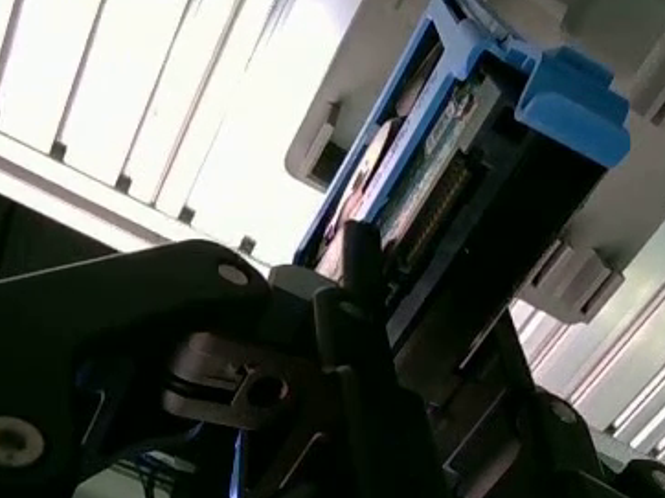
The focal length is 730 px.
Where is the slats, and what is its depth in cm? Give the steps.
Location: (56, 26)
Endpoints: (20, 12), (86, 34)
Apparent size = √((86 - 20)² + (34 - 12)²) = 70 px
Actual size ≈ 3.5 cm
Depth = focal length · actual size / apparent size = 730 · 3.5 / 70 = 36.5 cm
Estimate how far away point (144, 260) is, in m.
0.106
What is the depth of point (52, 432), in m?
0.074
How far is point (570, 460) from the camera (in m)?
0.113
